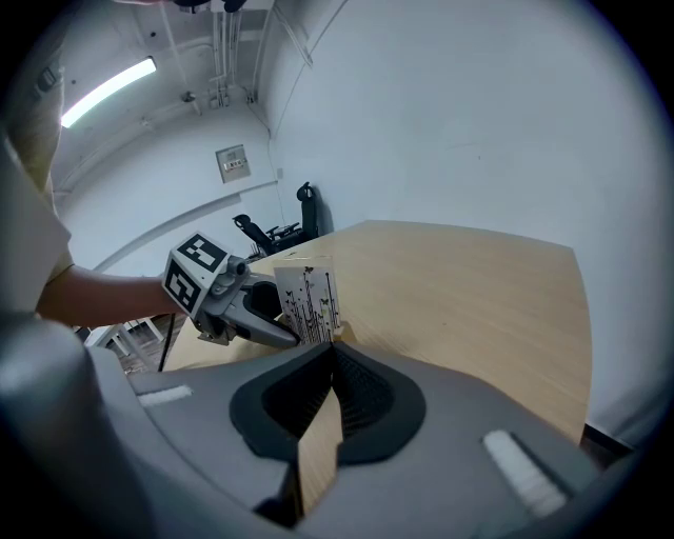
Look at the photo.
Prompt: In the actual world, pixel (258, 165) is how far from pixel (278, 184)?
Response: 423 millimetres.

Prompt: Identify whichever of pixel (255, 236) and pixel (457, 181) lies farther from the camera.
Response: Pixel (255, 236).

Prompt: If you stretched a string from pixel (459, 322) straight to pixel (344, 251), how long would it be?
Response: 412 millimetres.

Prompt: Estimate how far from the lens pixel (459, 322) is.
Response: 186 millimetres.

